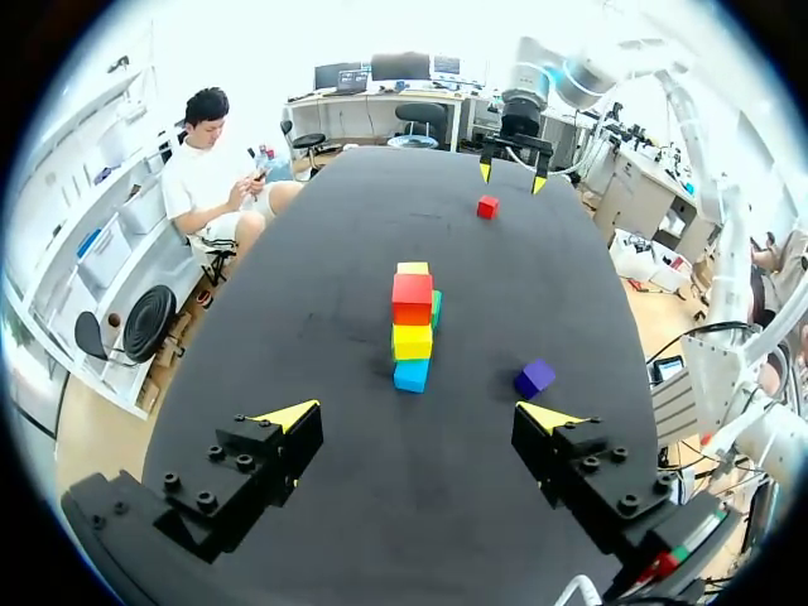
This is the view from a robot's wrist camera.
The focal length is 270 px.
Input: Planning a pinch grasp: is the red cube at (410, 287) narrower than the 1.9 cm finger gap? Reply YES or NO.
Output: NO
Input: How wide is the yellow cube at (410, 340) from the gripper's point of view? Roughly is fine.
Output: Just about 3 cm.
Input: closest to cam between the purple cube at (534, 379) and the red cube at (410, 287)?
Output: The red cube is closer.
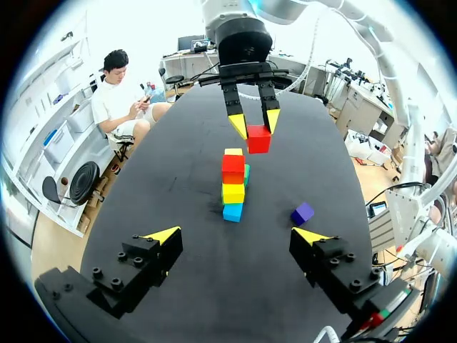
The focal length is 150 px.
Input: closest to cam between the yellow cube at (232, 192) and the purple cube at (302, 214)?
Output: The yellow cube is closer.
